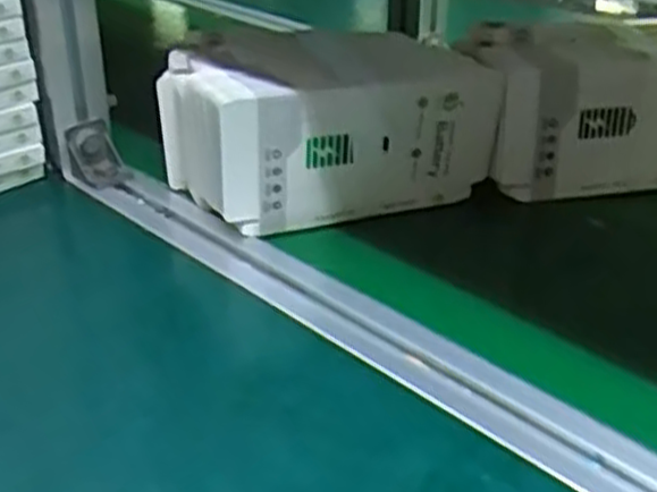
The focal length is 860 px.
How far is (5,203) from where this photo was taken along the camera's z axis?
0.571 metres

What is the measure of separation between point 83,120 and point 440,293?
0.876ft

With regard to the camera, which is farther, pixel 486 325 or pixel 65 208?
pixel 65 208

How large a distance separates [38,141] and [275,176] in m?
0.176

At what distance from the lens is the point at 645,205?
568mm

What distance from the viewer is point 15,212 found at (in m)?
0.580

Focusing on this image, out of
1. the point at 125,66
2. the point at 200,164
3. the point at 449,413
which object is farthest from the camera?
the point at 125,66

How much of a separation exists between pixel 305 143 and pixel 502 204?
0.482 feet

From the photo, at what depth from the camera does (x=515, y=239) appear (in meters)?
0.565

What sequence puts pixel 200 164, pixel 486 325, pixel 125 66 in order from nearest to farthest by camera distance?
pixel 486 325, pixel 200 164, pixel 125 66

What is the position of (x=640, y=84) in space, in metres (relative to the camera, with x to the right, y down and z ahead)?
(0.194, -0.101, 0.533)

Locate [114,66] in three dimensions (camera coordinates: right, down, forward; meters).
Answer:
(-0.201, -0.168, 0.815)

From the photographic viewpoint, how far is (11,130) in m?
0.555

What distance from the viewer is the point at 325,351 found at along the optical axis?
414mm

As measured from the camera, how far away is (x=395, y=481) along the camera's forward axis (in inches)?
13.20

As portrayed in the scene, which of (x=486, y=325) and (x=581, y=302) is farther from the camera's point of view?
(x=581, y=302)

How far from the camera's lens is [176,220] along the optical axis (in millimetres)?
542

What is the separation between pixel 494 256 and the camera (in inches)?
22.36

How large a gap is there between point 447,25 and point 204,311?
1.514ft

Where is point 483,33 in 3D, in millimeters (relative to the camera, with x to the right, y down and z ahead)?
(104, -143, 578)

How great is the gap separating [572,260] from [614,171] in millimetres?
64

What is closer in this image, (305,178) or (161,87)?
(305,178)

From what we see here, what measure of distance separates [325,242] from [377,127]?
0.074 metres
